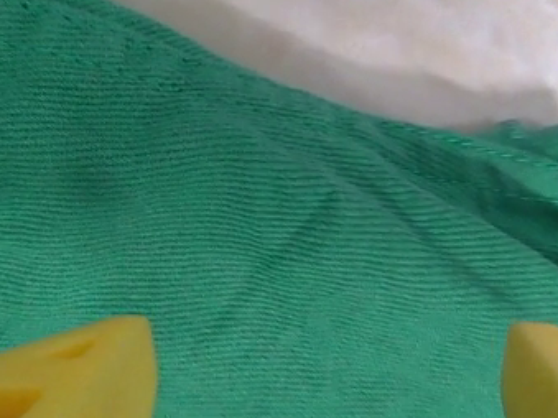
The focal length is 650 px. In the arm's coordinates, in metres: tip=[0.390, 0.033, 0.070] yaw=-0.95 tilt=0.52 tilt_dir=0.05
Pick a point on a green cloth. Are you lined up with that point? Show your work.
Green cloth: pixel (221, 209)
Spot straight below the gripper: (264, 271)
Error right in the image ≈ -0.009 m
Error up in the image ≈ 0.014 m
Image right, in the arm's axes = (cos(yaw), sin(yaw)) = (cos(-0.95), sin(-0.95)) = (0.582, -0.813)
Image up, in the arm's axes = (-sin(yaw), cos(yaw)) = (0.813, 0.582)
Move = error right × image right + error up × image up = -0.009 × (0.582, -0.813) + 0.014 × (0.813, 0.582) = (0.006, 0.015) m
Target = tip + move = (0.390, 0.033) + (0.006, 0.015) = (0.396, 0.048) m
Length of the move = √(0.006² + 0.015²) = 0.016 m
Lined up (within 0.02 m)? 0.016 < 0.02, so yes
